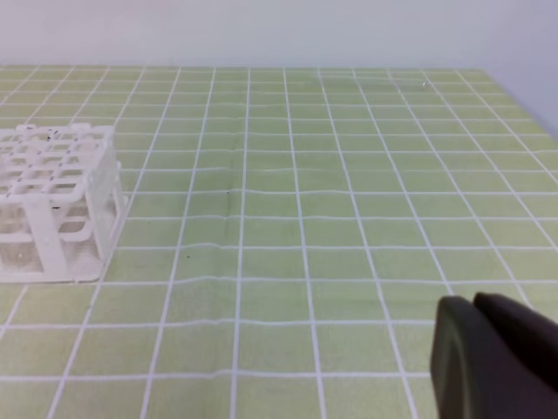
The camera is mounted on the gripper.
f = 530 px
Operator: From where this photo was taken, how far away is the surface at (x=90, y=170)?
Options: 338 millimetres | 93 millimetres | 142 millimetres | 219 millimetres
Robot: 338 millimetres
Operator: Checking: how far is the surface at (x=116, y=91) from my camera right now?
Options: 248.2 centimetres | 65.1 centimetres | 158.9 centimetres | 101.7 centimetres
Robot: 65.1 centimetres
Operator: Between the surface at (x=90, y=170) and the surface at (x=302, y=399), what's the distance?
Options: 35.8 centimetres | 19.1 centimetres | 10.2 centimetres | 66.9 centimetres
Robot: 19.1 centimetres
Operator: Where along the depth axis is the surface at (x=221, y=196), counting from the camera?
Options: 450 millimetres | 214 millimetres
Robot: 450 millimetres
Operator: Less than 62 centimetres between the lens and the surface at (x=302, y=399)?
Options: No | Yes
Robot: Yes
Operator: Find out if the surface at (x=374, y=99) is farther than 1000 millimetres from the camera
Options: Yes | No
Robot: No
